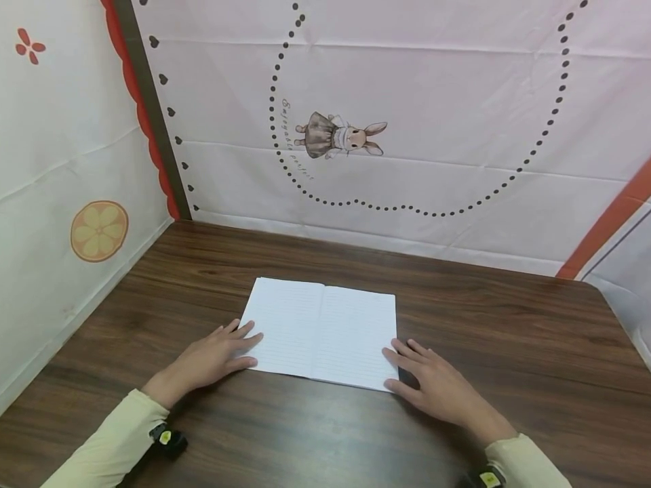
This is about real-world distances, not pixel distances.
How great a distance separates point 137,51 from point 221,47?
0.16 metres

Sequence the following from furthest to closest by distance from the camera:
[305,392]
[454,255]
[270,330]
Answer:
[454,255], [270,330], [305,392]

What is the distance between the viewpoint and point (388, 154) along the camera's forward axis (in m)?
0.63

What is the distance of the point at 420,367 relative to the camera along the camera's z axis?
500 millimetres

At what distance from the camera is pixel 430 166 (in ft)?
2.10

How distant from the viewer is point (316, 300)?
629 millimetres

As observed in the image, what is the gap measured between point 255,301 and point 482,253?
505 millimetres

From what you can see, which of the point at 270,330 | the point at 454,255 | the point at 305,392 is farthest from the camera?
the point at 454,255

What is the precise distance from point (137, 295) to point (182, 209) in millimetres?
272

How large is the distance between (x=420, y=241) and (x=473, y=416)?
0.40m

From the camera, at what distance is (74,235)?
520mm

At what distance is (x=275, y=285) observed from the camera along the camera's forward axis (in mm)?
652

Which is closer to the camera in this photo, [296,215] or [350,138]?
[350,138]

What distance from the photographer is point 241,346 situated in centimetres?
52.4

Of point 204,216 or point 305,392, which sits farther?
point 204,216

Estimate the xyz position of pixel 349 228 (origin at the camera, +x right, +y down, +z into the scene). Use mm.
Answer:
(55, -40, 750)

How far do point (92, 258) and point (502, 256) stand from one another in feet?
2.73

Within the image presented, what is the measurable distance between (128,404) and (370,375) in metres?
0.35

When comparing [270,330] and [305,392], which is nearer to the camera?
[305,392]

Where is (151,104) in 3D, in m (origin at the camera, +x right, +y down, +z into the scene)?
(-0.339, -0.303, 0.601)

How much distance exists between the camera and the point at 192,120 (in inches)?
24.18

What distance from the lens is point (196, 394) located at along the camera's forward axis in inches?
19.00

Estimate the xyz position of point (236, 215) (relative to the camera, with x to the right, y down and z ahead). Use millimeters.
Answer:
(-220, -79, 781)
